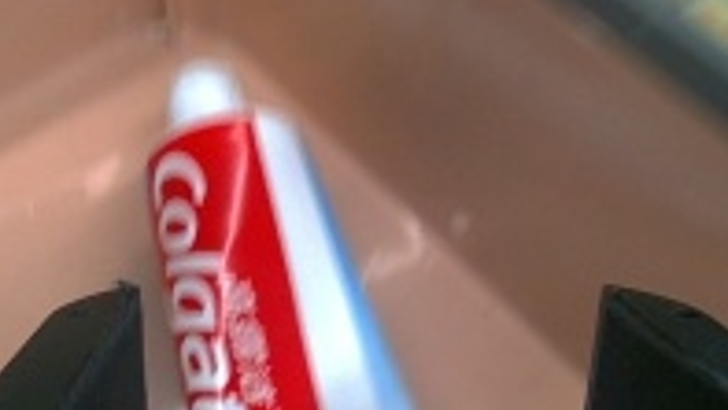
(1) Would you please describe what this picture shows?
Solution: A red, white and blue Colgate toothpaste tube with a white cap lies on a brownish surface, with two dark gripper fingers at the lower edges of the view.
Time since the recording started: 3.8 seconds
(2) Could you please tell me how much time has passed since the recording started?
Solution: 3.8 seconds have passed since the recording started.
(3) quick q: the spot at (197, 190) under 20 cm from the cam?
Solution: yep
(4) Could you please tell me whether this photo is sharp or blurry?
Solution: The photo is rather blurry, with soft edges and little fine detail.
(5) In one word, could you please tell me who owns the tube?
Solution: Unknown
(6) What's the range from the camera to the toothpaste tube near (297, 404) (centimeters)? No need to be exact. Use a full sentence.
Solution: The depth of the toothpaste tube near (297, 404) is 13 cm.
